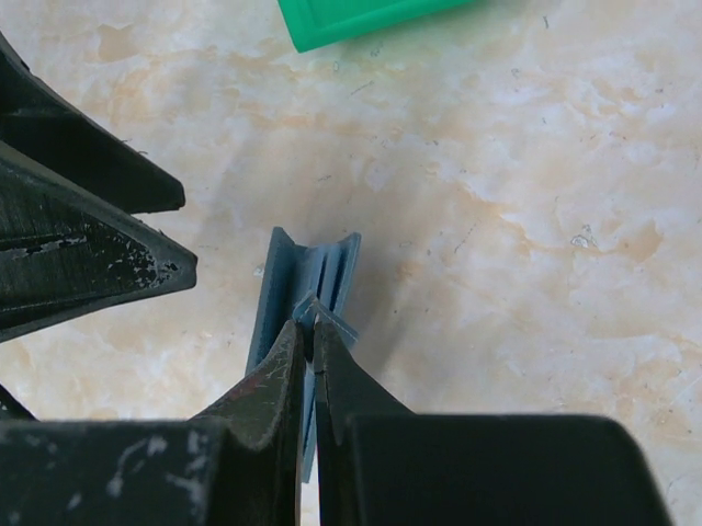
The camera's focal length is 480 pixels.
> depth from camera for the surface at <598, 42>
The surface at <598, 42> sits about 24.9 cm away.
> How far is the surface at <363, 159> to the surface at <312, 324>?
Somewhere around 15.2 cm.
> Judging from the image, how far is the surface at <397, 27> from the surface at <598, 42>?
Estimated: 10.6 cm.
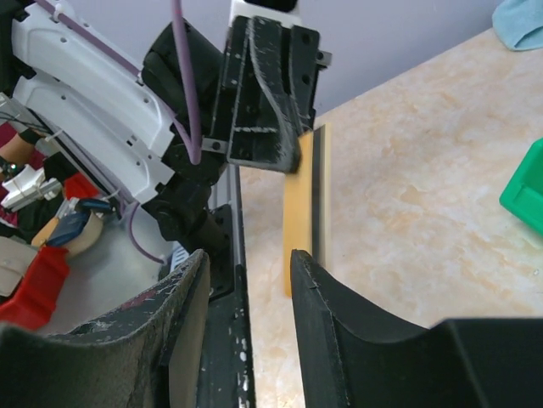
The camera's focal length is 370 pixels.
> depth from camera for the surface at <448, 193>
The surface at <448, 193> sits about 44.9 cm away.
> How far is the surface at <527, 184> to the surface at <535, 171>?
Somewhere around 1.4 cm.
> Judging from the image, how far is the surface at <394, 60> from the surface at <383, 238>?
Estimated: 45.7 cm.
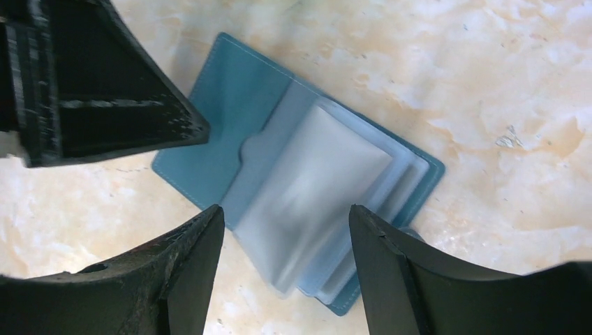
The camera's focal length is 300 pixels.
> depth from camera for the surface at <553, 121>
The surface at <553, 121> sits about 15.4 cm away.
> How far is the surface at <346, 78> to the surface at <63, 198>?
Somewhere around 22.6 cm.
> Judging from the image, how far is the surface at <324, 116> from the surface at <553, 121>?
Estimated: 11.8 cm.
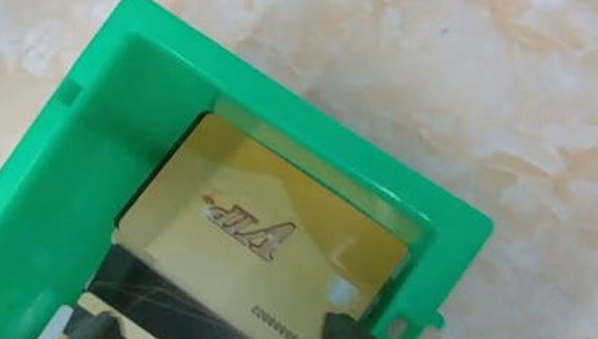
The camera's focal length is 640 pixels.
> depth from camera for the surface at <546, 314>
The surface at <546, 314> sits about 22.7 cm away.
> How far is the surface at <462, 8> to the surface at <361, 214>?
Somewhere around 9.4 cm.
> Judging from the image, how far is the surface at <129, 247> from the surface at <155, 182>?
Estimated: 2.5 cm.
